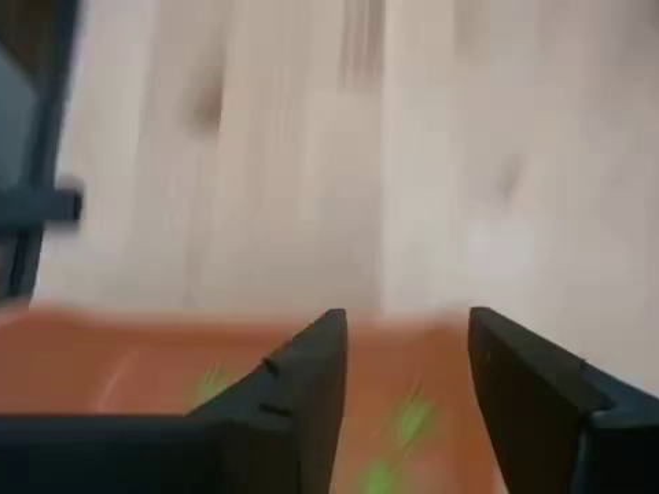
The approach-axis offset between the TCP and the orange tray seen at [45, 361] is 68 millimeters.
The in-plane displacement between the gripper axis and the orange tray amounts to 147 millimeters to the left and 58 millimeters down.
